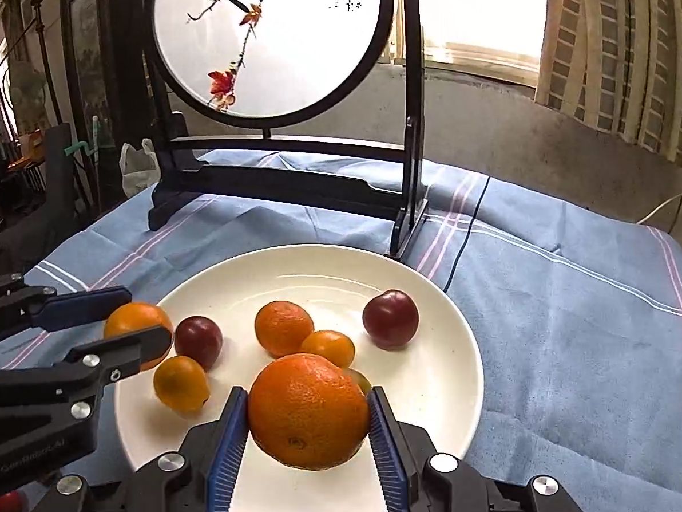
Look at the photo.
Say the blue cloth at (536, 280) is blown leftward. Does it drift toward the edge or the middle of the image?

the middle

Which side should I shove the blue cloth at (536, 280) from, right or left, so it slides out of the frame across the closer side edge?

left

